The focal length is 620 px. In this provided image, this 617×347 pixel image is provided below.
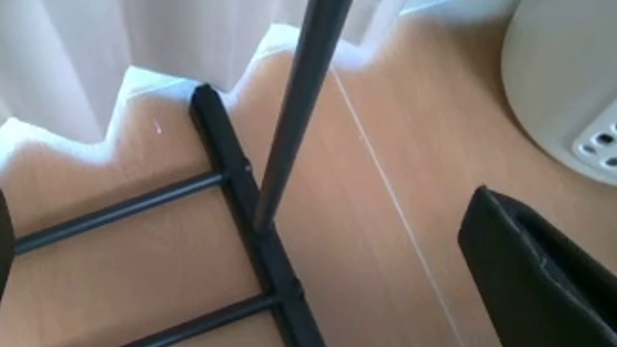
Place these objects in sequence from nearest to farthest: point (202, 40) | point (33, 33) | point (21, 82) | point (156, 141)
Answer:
point (33, 33)
point (21, 82)
point (202, 40)
point (156, 141)

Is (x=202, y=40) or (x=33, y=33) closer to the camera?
(x=33, y=33)

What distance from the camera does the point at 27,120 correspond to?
73.1 cm

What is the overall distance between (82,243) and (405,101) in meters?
0.468

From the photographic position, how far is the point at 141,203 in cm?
74.7

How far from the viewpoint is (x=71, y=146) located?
781 millimetres

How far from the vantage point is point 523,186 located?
0.861 m

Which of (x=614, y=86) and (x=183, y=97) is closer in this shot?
(x=614, y=86)

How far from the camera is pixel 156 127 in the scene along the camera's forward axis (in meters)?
0.810

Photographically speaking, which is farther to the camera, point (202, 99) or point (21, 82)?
point (202, 99)

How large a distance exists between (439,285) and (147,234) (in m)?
0.364

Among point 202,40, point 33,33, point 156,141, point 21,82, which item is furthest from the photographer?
point 156,141

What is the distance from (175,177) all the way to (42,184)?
171mm

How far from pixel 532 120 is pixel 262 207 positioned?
40.2 cm

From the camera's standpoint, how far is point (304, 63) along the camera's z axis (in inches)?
15.45

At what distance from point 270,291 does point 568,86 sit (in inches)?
16.06

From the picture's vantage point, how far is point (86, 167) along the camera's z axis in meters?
0.774

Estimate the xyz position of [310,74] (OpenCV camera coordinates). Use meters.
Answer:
(-0.001, -0.061, 0.403)

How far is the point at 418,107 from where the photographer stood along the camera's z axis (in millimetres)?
887

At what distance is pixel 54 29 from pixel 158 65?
0.824 ft

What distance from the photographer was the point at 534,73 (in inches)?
32.67

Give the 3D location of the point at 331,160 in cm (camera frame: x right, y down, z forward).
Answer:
(2.5, -1.6, 83.4)

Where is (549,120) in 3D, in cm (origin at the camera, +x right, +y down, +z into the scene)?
(28.7, -6.2, 83.1)
